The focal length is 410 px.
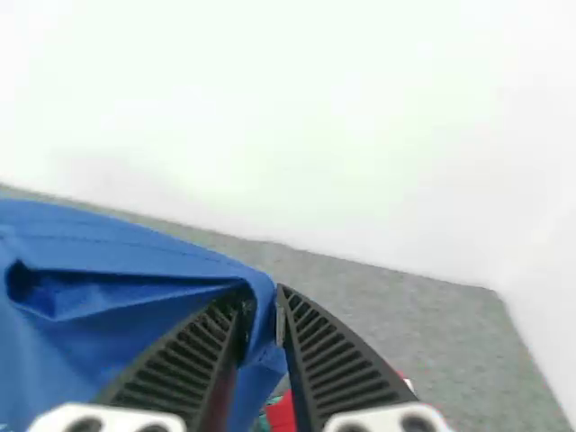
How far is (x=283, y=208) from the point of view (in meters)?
0.62

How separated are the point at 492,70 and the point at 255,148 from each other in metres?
0.31

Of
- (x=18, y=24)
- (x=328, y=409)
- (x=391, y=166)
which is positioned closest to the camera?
(x=328, y=409)

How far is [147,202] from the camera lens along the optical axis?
61.1 cm

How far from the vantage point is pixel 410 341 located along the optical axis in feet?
1.77

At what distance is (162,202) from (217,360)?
546mm

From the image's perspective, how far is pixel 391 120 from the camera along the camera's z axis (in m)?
0.53

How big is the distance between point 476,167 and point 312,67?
0.28 metres

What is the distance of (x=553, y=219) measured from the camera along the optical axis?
25.15 inches

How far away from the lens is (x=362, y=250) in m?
0.68

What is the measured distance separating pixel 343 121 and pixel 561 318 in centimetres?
42.6

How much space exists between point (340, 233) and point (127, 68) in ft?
1.25

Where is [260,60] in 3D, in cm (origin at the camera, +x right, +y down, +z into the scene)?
(-2.7, -17.8, 48.2)

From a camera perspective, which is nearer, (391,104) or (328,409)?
(328,409)

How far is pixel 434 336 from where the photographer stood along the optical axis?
55.8cm

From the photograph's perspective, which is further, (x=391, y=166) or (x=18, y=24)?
(x=391, y=166)

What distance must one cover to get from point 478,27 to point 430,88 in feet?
0.26

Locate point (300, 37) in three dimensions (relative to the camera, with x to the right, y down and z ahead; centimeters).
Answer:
(1.9, -19.8, 46.5)

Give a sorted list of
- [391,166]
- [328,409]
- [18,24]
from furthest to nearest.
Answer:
[391,166] > [18,24] > [328,409]

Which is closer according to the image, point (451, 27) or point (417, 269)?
point (451, 27)

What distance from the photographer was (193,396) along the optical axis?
0.276 ft

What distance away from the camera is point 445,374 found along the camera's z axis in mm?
512

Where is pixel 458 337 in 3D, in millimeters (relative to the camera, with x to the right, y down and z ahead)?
(241, 172, 566)
